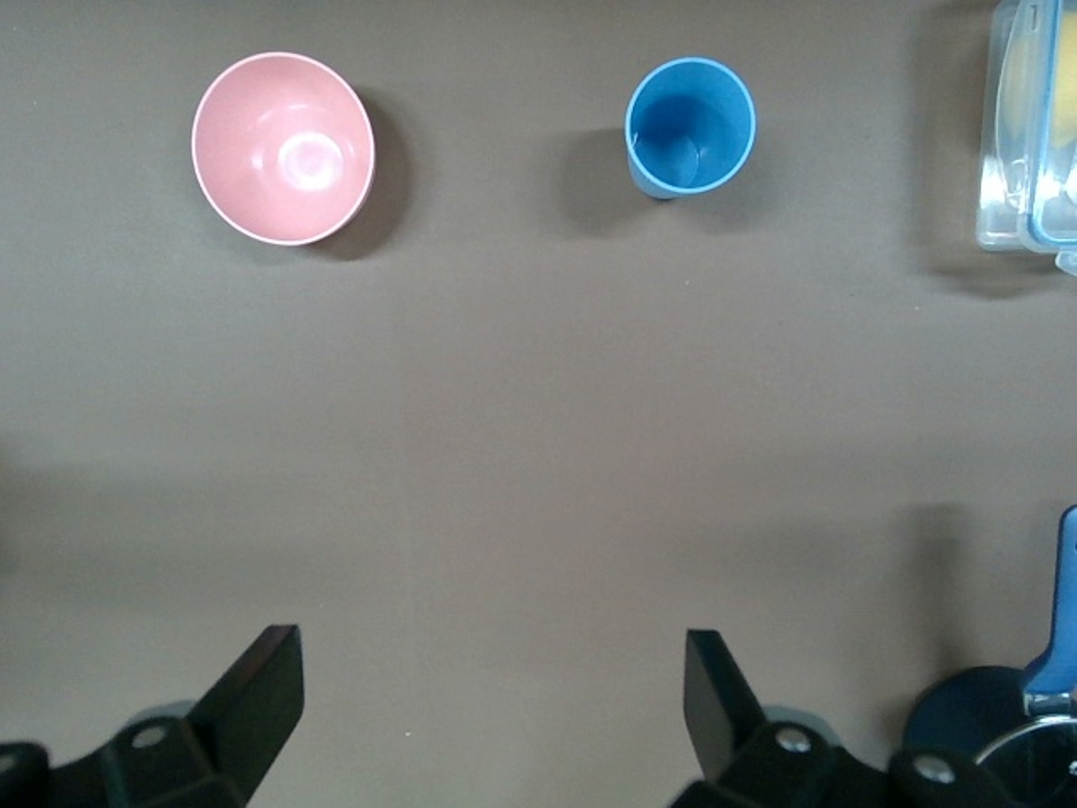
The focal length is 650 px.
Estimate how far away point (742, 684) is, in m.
0.124
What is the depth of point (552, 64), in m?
0.513
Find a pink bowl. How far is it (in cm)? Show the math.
Pixel: (281, 138)
Opposite edges: (219, 212), (348, 84)
Size in the image = √((348 − 219)² + (212 − 84)²) = 182 px
Actual size ≈ 13.7 cm
Depth = focal length × actual size ÷ size in the image = 650 × 13.7 ÷ 182 = 48.9 cm
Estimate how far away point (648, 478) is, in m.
0.558
